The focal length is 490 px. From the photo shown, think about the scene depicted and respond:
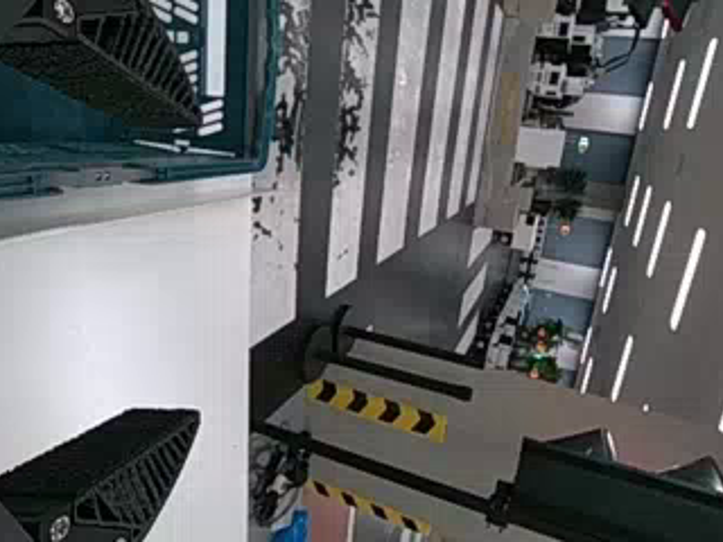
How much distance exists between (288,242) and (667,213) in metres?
7.359

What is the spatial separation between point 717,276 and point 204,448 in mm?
5438

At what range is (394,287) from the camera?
12.807 feet

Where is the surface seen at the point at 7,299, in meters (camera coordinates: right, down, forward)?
(-0.281, 0.022, 0.400)

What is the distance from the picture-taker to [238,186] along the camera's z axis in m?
0.588

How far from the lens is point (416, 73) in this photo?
131.64 inches

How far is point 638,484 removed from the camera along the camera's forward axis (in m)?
1.527

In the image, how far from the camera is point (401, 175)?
11.464 feet

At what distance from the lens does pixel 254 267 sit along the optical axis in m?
2.082

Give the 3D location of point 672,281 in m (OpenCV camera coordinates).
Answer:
(4.149, 0.136, 6.320)

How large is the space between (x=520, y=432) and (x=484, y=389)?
1.305ft

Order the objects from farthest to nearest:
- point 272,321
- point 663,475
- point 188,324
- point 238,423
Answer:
1. point 272,321
2. point 663,475
3. point 238,423
4. point 188,324

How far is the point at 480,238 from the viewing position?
738.5 centimetres

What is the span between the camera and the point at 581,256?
15092 mm

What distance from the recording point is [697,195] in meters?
6.010

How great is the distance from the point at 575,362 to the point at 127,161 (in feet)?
47.356

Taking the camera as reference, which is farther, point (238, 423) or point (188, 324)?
point (238, 423)

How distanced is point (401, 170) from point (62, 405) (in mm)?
3172

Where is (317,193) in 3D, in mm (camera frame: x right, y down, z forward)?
(-216, -387, 2445)

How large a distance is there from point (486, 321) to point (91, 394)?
33.696ft

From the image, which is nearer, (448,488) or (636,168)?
(448,488)

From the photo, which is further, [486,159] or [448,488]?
[486,159]

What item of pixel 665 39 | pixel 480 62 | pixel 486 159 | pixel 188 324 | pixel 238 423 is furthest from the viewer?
pixel 665 39
